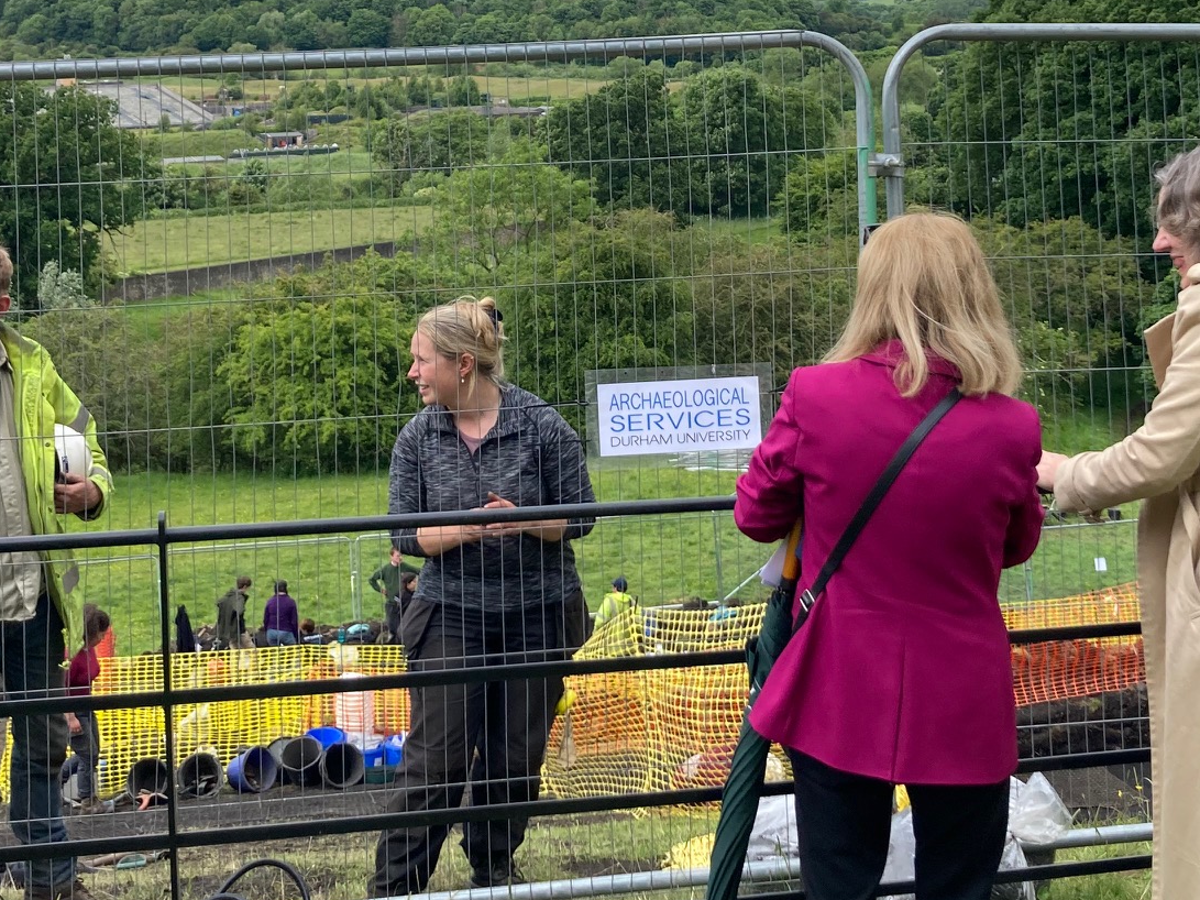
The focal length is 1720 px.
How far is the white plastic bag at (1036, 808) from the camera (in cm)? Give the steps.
Edges: (1039, 771), (1039, 845)
Actual size ≈ 19.7 cm
Size in pixels = 845 − 771 = 74 px
Distance = focal length × actual size / size in pixels = 1720 × 19.7 / 74 = 457.9 cm
